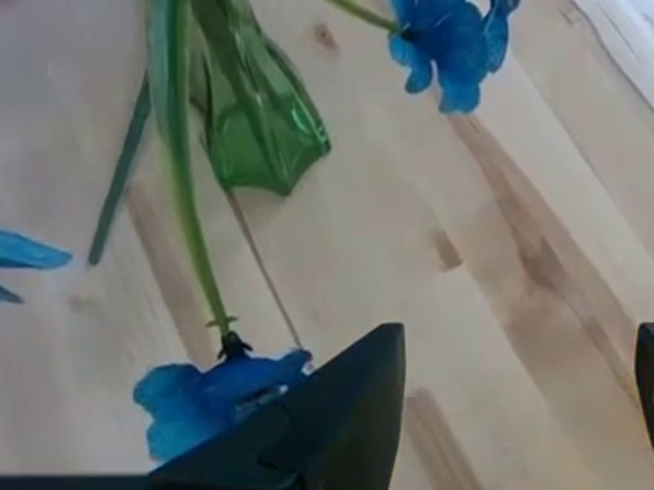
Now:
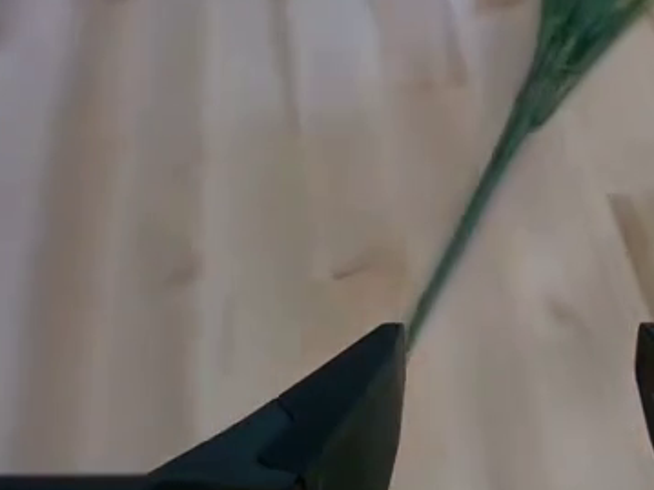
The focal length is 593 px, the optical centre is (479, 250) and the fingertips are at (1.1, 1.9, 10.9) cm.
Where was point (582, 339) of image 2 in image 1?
[101, 323]
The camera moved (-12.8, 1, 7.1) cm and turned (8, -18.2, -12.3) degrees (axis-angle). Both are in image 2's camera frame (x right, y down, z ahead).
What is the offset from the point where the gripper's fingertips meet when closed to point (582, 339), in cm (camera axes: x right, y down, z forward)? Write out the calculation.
Same point in image 1: (101, 323)
Lens distortion: small
Corrected for the turn = (101, 323) rotated by (-8, 18.2, 12.3) degrees = (309, 339)
Shift in x = 309 - 582 = -273 px
Pixels from centre = 309 - 479 = -170 px
Depth = (focal length · move right - pixels from centre · move ahead) / shift = (593 · (-12.8) - (-170) · 7.1) / (-273) = (-7590.4 - (-1207)) / (-273) = -6383.4 / (-273) = 23.4 cm
Right of the camera = (x - centre x) · depth / focal length = (582 - 479) · 23.4 / 593 = 4.1 cm
Down from the camera = (y - centre y) · depth / focal length = (339 - 250) · 23.4 / 593 = 3.5 cm
Offset = (right, down, depth) - fingertips = (4.1, 3.5, 23.4) - (1.1, 1.9, 10.9) = (3.0, 1.6, 12.5) cm
Between the fingers? no
